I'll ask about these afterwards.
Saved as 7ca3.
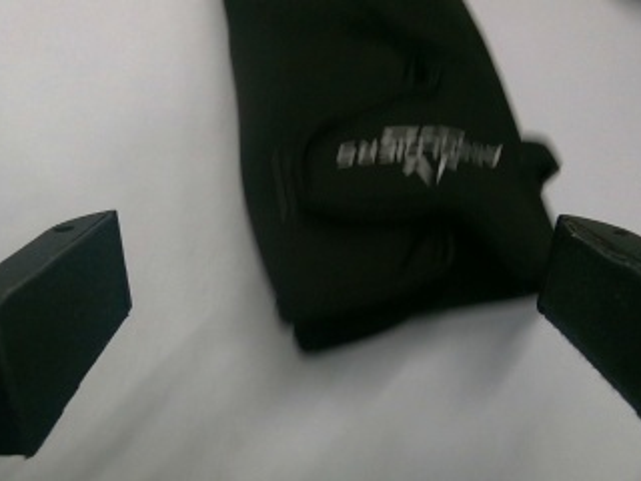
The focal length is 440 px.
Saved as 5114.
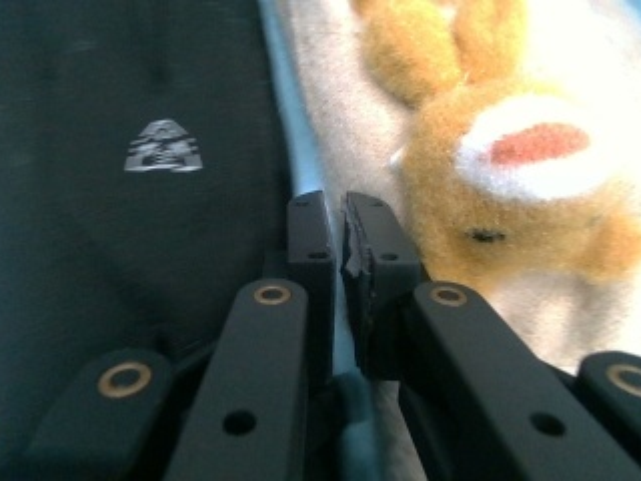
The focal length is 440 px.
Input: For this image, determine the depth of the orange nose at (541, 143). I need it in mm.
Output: Relative to the camera, the orange nose at (541, 143) sits at a depth of 99 mm.
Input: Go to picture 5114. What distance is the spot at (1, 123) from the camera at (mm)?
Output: The spot at (1, 123) appears at a camera distance of 107 mm.
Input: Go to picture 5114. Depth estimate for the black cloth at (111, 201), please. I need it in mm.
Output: The scene depth at the black cloth at (111, 201) is 104 mm.
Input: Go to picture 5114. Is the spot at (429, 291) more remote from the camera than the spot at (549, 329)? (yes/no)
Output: no
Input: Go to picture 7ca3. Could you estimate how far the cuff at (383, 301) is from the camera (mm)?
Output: The camera is separated from the cuff at (383, 301) by 118 mm.
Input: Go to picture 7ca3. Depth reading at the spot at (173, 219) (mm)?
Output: Along the camera's viewing axis, the spot at (173, 219) is 152 mm out.
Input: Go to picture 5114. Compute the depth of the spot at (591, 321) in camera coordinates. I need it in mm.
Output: The camera is separated from the spot at (591, 321) by 106 mm.
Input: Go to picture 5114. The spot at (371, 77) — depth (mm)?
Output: The distance from the camera to the spot at (371, 77) is 112 mm.
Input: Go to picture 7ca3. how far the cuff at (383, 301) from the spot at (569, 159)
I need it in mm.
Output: Going straight from the cuff at (383, 301) to the spot at (569, 159) covers 121 mm.
